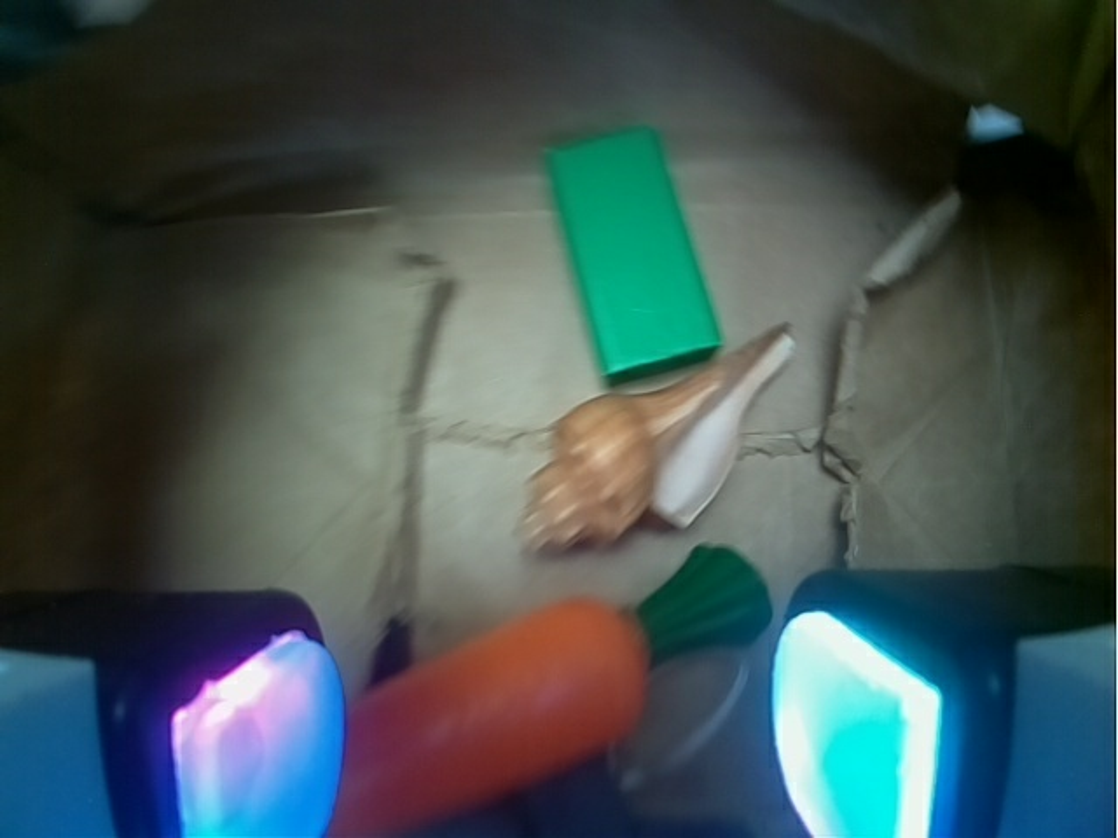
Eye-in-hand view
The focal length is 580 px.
Before I pick it up, is the green block wider than 5 centimetres?
a. Yes
b. No
b.
what is distance of the green block to the camera
a. 37.2 centimetres
b. 8.4 centimetres
c. 22.7 centimetres
d. 13.8 centimetres
d.
How far does the camera sit from the shell?
a. 7.8 centimetres
b. 11.7 centimetres
b.
What depth does the camera see the orange toy carrot at?
a. 16.5 centimetres
b. 10.3 centimetres
b.
How much does the green block measure along its longest side?
a. 12.0 centimetres
b. 6.2 centimetres
b.
